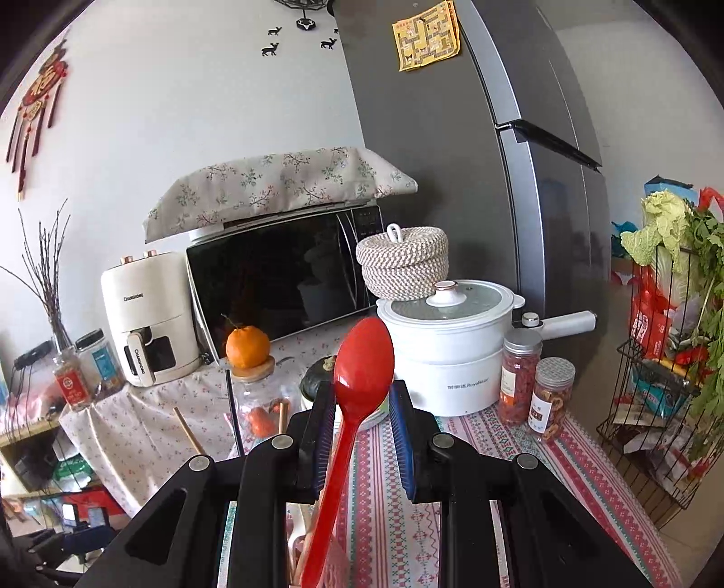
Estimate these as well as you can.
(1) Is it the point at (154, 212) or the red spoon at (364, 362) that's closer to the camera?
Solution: The red spoon at (364, 362).
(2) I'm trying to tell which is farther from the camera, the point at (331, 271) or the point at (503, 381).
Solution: The point at (331, 271).
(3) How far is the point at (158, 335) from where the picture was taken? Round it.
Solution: 19 inches.
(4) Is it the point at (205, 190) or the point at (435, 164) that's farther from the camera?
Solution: The point at (435, 164).
